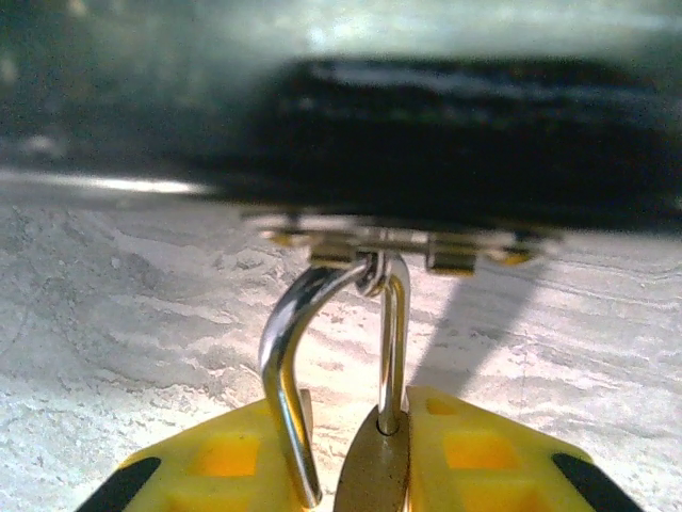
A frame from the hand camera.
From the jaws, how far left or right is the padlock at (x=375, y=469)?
Right: 0.4 cm
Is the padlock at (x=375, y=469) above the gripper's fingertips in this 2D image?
No
